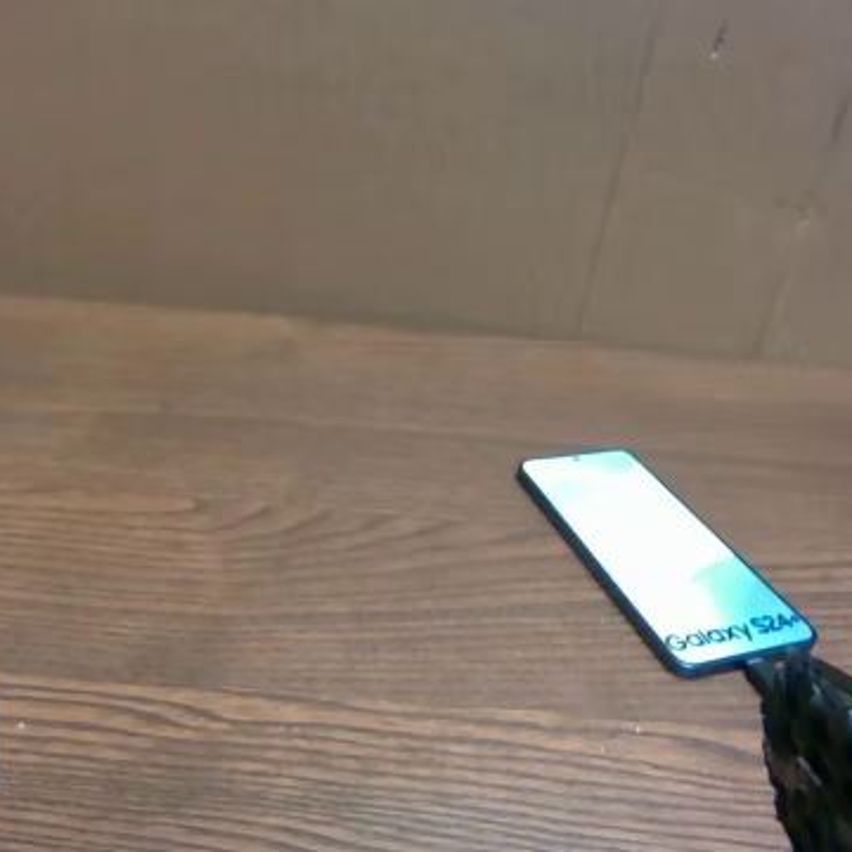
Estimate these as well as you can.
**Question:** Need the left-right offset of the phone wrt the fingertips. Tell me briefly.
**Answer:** 158mm right, approximately.

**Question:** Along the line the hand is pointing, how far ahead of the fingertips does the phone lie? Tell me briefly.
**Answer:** 206mm in the pointing direction.

